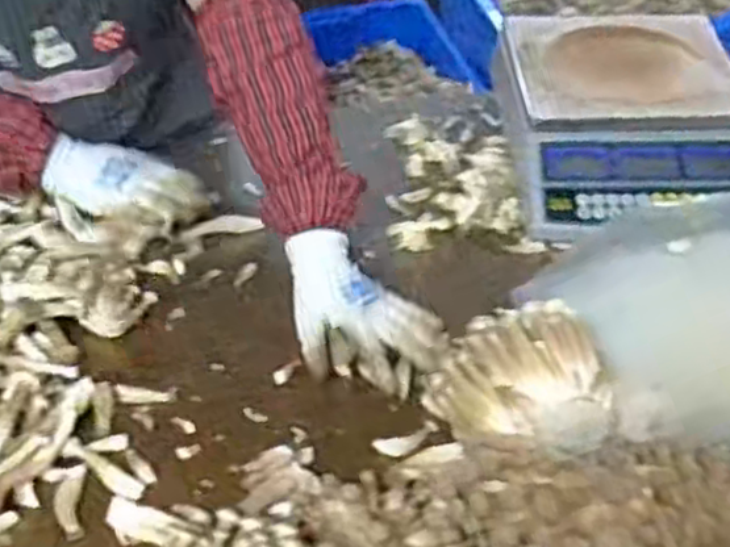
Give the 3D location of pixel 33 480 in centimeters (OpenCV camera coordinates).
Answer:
(-27.7, 17.3, 76.0)

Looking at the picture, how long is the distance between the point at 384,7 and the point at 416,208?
2.484 ft

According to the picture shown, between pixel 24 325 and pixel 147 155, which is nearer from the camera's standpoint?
pixel 24 325

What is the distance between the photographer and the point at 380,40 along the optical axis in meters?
1.69

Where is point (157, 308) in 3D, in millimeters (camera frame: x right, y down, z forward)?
(-207, 35, 905)

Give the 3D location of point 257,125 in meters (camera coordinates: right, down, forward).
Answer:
(-0.105, -0.144, 0.883)

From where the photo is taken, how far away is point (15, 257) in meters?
0.92

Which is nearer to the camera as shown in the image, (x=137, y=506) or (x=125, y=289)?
(x=137, y=506)

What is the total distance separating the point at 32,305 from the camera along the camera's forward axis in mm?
860

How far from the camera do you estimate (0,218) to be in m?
0.98

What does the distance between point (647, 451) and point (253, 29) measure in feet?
1.71

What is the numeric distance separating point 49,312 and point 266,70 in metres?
0.31

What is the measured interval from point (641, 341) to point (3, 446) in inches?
22.52

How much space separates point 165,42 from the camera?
94.2 centimetres

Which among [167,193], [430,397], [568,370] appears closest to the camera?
[568,370]

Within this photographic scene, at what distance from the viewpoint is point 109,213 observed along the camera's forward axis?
937 mm

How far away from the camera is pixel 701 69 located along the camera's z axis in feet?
3.42

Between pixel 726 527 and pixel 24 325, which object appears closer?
pixel 726 527

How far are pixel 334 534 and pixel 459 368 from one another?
0.17 metres

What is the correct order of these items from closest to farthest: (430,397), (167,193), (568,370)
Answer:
1. (568,370)
2. (430,397)
3. (167,193)

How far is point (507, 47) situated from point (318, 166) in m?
0.33

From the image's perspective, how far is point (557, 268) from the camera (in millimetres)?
899

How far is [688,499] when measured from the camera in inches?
26.76
